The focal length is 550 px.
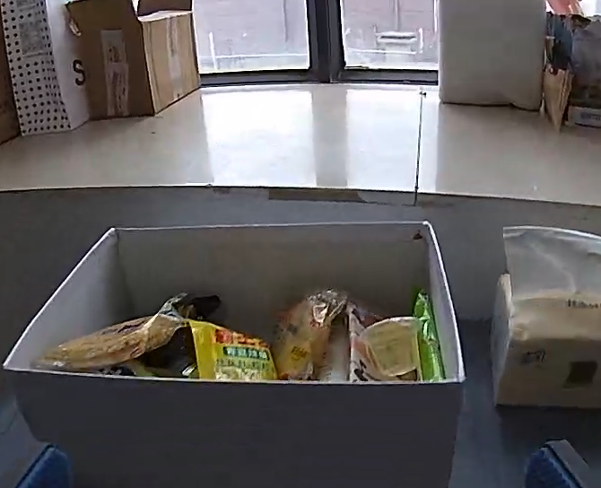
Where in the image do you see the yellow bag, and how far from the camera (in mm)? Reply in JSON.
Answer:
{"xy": [231, 361], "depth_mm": 402}

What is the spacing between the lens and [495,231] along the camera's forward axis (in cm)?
49.8

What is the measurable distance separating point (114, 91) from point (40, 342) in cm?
61.1

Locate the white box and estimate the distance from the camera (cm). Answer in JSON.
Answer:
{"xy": [239, 431], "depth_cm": 31.0}

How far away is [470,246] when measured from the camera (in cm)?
51.0

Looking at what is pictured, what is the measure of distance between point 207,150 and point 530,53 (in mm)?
495

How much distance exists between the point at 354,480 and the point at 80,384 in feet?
0.59

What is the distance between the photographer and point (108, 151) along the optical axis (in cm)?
69.9

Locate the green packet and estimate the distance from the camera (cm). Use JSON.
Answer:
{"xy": [425, 343], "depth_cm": 38.6}

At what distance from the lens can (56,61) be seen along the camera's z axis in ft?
2.61

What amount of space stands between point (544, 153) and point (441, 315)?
13.19 inches

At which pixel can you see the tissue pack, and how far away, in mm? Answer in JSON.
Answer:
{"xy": [576, 343], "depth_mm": 377}

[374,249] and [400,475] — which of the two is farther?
[374,249]

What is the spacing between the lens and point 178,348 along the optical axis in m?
0.40

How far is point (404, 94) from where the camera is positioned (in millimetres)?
891

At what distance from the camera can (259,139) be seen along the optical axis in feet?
2.24

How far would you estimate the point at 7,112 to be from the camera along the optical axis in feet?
2.71

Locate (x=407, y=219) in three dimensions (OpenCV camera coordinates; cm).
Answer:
(10.1, -2.4, 51.3)

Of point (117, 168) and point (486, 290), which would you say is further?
point (117, 168)

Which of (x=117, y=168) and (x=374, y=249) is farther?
(x=117, y=168)

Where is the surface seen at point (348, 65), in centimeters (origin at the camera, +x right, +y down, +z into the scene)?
(9.3, -34.6, 103.1)
